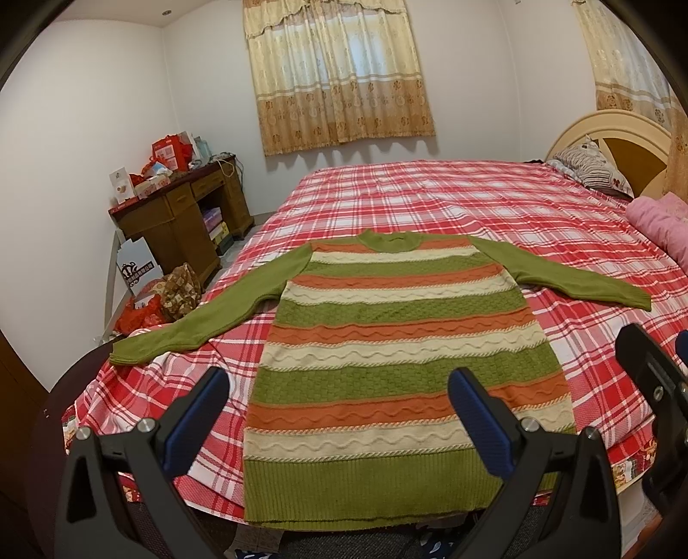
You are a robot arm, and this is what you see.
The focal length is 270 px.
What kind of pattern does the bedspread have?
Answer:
It has a red and white plaid pattern.
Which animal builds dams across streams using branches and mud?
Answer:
The beaver
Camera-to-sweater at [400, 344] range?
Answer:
About 13 inches.
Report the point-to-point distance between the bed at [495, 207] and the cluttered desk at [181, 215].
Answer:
About 66 inches.
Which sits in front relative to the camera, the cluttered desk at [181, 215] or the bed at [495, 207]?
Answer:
The bed.
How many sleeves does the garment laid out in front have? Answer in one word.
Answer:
Two
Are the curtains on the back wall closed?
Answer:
Yes, the curtains on the back wall are drawn closed.
